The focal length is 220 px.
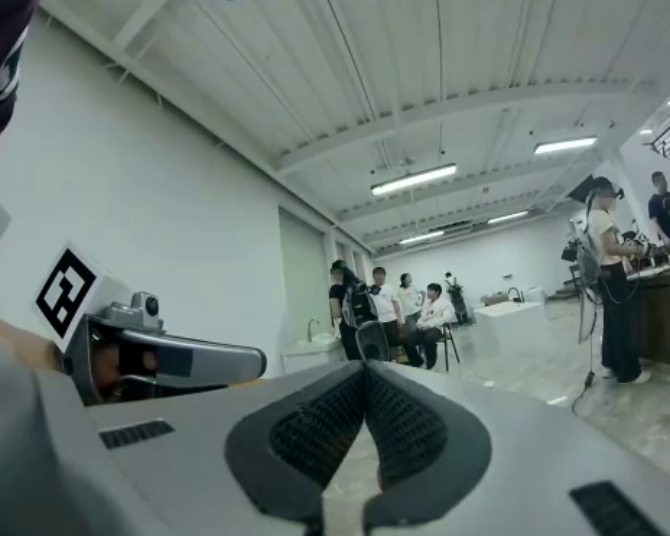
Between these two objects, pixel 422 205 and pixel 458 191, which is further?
pixel 422 205

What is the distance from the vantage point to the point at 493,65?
1.276m

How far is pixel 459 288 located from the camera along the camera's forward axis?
15.879 ft

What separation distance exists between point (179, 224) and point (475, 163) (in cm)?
411.8

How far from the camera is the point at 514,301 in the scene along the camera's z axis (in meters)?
3.462

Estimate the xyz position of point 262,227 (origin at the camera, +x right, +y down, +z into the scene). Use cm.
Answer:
(-82.8, -44.6, 241.1)

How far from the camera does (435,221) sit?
4718mm

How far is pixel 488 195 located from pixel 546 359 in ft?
12.138

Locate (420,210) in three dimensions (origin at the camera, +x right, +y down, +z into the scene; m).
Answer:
(1.888, -1.278, 4.460)

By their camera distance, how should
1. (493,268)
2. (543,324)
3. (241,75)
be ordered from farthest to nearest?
(493,268) > (543,324) > (241,75)

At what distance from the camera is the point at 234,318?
1.778m

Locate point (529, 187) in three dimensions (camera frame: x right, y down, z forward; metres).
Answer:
(4.424, -1.836, 3.627)

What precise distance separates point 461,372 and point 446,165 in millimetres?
2826

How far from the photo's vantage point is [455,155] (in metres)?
2.763

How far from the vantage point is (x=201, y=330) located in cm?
146.1

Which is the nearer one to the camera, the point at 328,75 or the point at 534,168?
the point at 328,75

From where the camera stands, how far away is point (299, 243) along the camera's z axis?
11.450 ft

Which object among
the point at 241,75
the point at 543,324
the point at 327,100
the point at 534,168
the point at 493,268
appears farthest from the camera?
the point at 493,268

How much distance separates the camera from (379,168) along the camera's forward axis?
3.018m

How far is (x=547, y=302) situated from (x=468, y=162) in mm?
4726

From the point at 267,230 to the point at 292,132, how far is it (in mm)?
1149

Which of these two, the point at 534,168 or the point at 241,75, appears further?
the point at 534,168

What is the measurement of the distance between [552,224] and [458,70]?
5.210 meters
